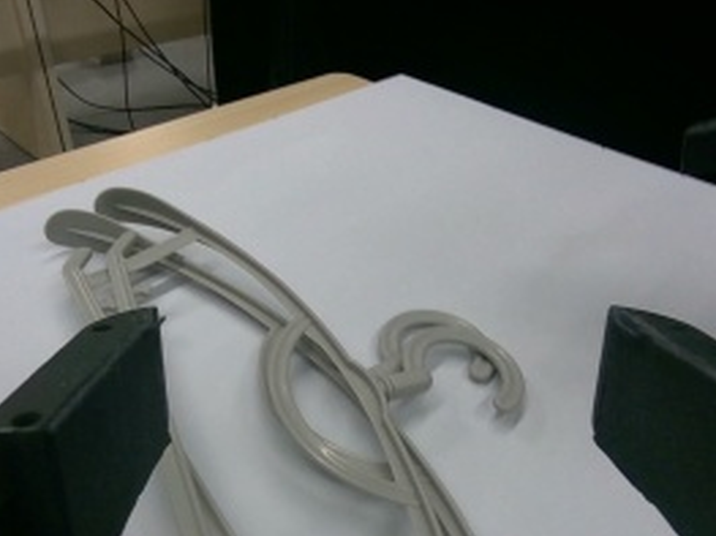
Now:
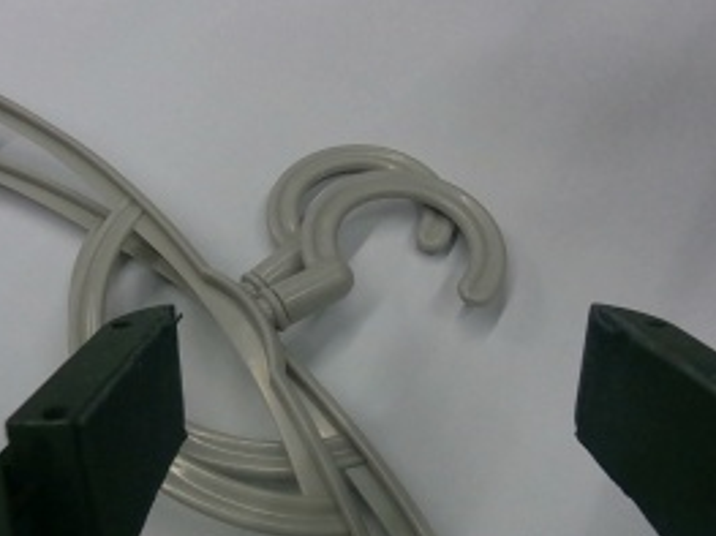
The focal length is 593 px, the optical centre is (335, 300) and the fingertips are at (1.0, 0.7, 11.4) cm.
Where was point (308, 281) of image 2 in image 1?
[406, 378]
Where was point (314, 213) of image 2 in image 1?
[410, 343]
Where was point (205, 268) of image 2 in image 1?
[348, 358]
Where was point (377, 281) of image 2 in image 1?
[442, 391]
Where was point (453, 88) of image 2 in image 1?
[500, 288]
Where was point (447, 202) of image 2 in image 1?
[490, 351]
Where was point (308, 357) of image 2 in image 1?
[400, 423]
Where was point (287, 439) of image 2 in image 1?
[388, 454]
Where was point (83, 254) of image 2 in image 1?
[269, 342]
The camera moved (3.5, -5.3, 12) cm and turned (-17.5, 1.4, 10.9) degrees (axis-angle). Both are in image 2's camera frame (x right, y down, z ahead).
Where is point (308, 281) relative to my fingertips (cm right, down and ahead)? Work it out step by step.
Same point in image 1: (406, 378)
Lens distortion: small
Without the rotation = (406, 378) rotated by (17.5, -1.4, -10.9) degrees = (388, 183)
Shift in y = 183 − 281 = -98 px
Pixels from centre = 183 − 300 = -117 px
Depth = (focal length × move down − pixels from centre × move ahead) ÷ shift = (593 × (-5.3) − (-117) × 12) ÷ (-98) = (-3142.9 − (-1404)) ÷ (-98) = -1738.9 ÷ (-98) = 17.7 cm
Right of the camera = (x − centre x) × depth ÷ focal length = (308 − 335) × 17.7 ÷ 593 = -0.8 cm
Down from the camera = (y − centre y) × depth ÷ focal length = (281 − 300) × 17.7 ÷ 593 = -0.6 cm
Offset = (right, down, depth) − fingertips = (-0.8, -0.6, 17.7) − (1.0, 0.7, 11.4) = (-1.8, -1.3, 6.3) cm
Between the fingers? no
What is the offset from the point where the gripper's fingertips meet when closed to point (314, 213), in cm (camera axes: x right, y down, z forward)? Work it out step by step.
Same point in image 1: (410, 343)
Lens distortion: small
Without the rotation = (410, 343) rotated by (17.5, -1.4, -10.9) degrees = (387, 146)
Shift in x = 387 − 314 = 73 px
Pixels from centre = 387 − 335 = 52 px
Depth = (focal length × move right − pixels from centre × move ahead) ÷ shift = (593 × 3.5 − 52 × 12) ÷ 73 = (2075.5 − 624) ÷ 73 = 1451.5 ÷ 73 = 19.9 cm
Right of the camera = (x − centre x) × depth ÷ focal length = (314 − 335) × 19.9 ÷ 593 = -0.7 cm
Down from the camera = (y − centre y) × depth ÷ focal length = (213 − 300) × 19.9 ÷ 593 = -2.9 cm
Offset = (right, down, depth) − fingertips = (-0.7, -2.9, 19.9) − (1.0, 0.7, 11.4) = (-1.7, -3.6, 8.5) cm
Between the fingers? no
